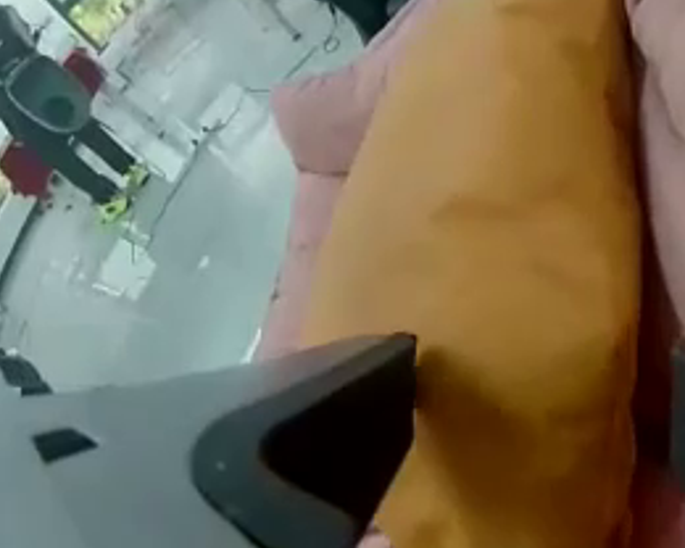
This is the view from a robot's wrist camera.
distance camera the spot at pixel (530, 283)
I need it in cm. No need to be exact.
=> 13 cm
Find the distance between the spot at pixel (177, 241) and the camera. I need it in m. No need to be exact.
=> 2.73 m
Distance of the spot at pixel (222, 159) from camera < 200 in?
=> yes
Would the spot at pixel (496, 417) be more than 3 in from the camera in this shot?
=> yes
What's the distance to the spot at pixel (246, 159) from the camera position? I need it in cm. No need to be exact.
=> 244 cm
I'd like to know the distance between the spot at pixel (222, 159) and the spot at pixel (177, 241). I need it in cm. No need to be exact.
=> 58 cm
